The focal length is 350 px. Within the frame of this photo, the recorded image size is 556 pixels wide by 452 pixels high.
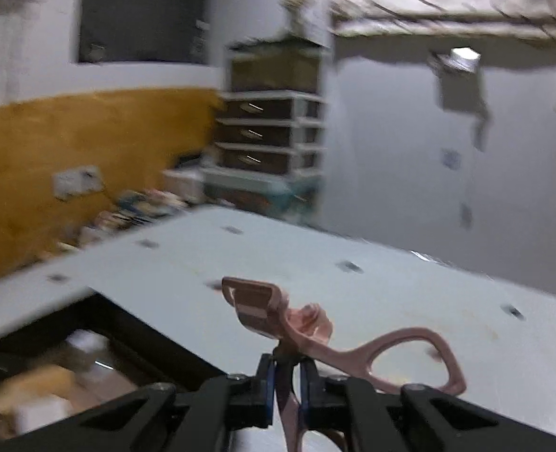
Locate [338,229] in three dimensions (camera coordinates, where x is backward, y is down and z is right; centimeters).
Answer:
(-129.3, 1.1, 22.4)

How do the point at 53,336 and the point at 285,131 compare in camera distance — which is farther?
the point at 285,131

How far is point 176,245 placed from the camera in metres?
0.588

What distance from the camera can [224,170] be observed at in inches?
49.23

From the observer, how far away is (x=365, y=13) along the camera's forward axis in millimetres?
988

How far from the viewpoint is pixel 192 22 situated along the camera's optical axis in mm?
1381

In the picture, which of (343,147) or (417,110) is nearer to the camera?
(417,110)

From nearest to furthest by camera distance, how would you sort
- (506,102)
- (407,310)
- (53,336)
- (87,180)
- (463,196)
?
(53,336), (407,310), (506,102), (463,196), (87,180)

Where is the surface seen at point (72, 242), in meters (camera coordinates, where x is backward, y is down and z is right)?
(-1.062, 0.036, -0.704)

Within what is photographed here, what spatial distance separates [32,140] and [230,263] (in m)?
0.878

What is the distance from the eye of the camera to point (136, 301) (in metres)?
0.412

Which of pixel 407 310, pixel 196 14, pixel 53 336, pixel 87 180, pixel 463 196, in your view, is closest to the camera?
pixel 53 336

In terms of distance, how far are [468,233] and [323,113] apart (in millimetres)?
638

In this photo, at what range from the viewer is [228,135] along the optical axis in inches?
48.44

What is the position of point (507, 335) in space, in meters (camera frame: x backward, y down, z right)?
(-0.342, 0.122, 0.276)

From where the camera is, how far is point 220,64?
4.750ft

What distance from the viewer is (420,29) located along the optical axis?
90.4 cm

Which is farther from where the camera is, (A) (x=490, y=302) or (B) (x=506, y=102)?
(B) (x=506, y=102)

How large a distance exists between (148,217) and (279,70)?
0.631 metres

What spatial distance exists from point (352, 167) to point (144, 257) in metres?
0.871

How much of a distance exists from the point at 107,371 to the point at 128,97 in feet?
3.778

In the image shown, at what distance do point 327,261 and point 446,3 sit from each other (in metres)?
0.911

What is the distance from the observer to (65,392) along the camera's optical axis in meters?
0.226
